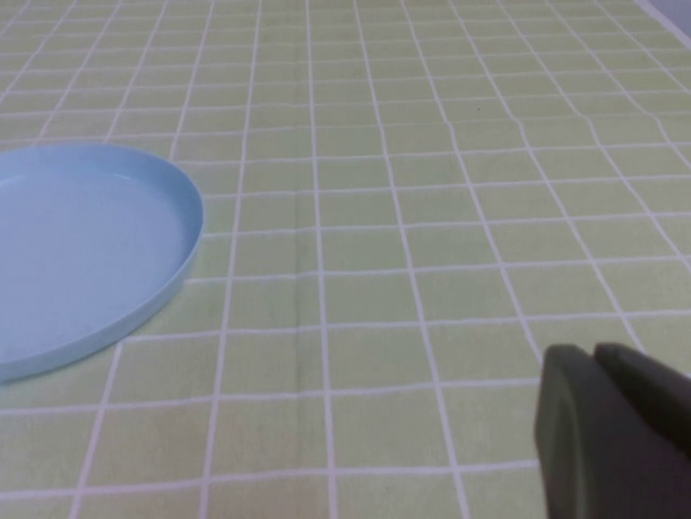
Tell me the depth offset from point x=543, y=430 to point x=257, y=216.
[A] 263 mm
[B] 56 mm
[C] 121 mm
[D] 26 mm
=> A
Estimate the real-world distance between point x=27, y=410 and point x=257, y=216.
[A] 293 mm
[B] 161 mm
=> B
Between point x=180, y=234 and point x=543, y=430, what's the distance?
[A] 280 mm
[B] 140 mm
=> A
Give the depth of point x=639, y=324 relative to the camera.
[A] 183 mm
[B] 924 mm
[C] 314 mm
[D] 538 mm
=> C
